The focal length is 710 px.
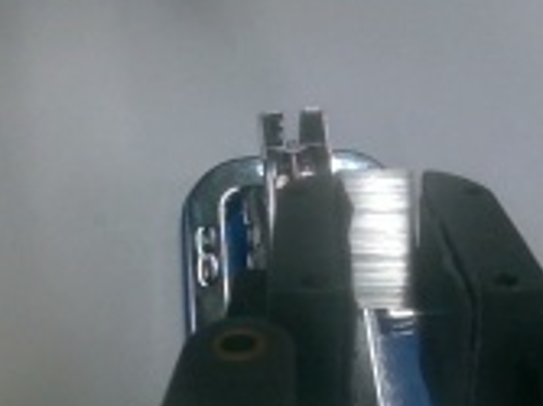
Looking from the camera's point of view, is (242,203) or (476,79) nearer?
(242,203)

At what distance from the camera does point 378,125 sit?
204 millimetres

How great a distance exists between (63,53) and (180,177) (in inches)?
2.30

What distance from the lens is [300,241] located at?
3.34 inches

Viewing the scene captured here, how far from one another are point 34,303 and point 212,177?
55 millimetres

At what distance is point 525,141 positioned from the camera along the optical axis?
0.657 ft

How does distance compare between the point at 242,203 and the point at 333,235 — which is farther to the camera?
the point at 242,203

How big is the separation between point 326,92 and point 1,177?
9.5cm

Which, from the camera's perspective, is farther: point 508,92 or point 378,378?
point 508,92

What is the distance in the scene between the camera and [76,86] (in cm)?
21.3

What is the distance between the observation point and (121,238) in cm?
18.9

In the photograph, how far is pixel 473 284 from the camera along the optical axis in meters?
0.076

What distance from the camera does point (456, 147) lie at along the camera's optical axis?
0.200 metres

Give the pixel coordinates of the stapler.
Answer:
(255,225)

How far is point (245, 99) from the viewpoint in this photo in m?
0.209

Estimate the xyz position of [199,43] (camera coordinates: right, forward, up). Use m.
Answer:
(-0.022, 0.220, 0.049)

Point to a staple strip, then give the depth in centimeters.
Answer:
(375, 241), 9.6 centimeters

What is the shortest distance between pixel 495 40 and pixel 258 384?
183mm

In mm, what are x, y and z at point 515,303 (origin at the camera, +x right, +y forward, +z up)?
(26, 74, -11)
